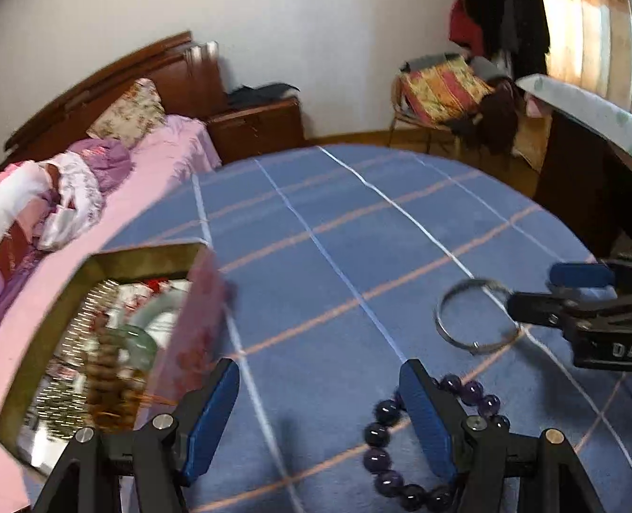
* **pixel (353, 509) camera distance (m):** 0.101
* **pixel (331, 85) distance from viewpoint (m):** 1.789
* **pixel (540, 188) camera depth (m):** 0.979
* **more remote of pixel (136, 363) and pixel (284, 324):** pixel (284, 324)
